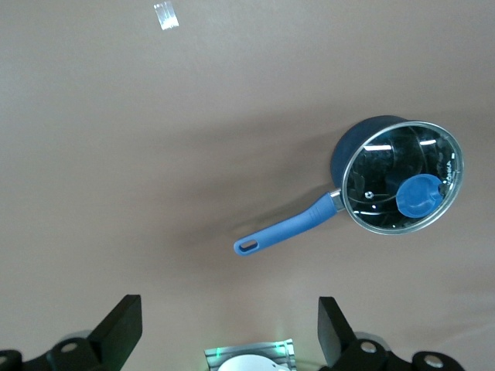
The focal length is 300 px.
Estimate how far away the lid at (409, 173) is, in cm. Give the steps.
Actual size ≈ 17.0 cm
Edges: (351, 213), (456, 142)
Size in pixels = √((456 - 351)² + (213 - 142)²) = 127 px
Depth = focal length × actual size / size in pixels = 300 × 17.0 / 127 = 40.2 cm
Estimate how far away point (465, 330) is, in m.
0.647
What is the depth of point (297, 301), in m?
0.606
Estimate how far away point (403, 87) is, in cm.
45.0
